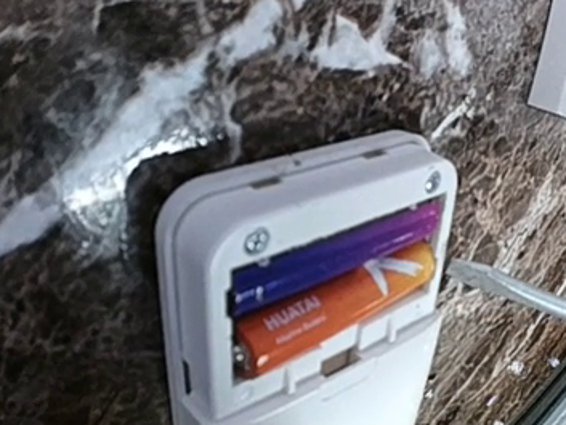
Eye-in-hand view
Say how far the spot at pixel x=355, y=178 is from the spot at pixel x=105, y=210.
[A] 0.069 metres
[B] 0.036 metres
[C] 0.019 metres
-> B
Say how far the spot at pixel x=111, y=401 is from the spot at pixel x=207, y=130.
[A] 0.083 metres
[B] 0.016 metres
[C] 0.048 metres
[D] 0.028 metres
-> C
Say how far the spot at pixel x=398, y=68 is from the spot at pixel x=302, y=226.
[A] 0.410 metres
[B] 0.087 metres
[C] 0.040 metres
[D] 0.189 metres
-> C
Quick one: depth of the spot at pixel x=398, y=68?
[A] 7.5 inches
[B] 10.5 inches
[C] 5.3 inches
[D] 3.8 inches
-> D
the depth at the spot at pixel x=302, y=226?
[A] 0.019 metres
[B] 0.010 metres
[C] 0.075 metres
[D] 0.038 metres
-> C
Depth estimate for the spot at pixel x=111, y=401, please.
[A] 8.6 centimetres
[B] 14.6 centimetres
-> A
